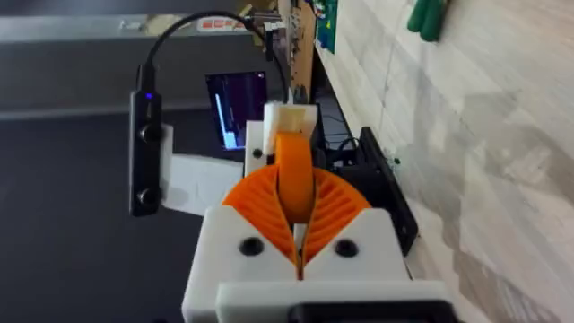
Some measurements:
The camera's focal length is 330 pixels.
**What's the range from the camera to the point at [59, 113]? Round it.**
303 cm

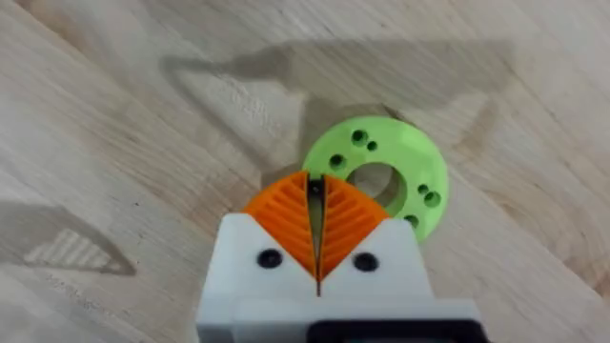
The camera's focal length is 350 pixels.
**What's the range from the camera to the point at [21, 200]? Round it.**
22 cm

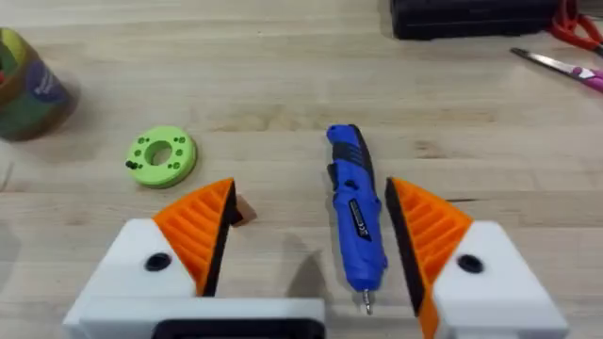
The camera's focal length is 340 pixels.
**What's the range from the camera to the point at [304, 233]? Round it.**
42 cm

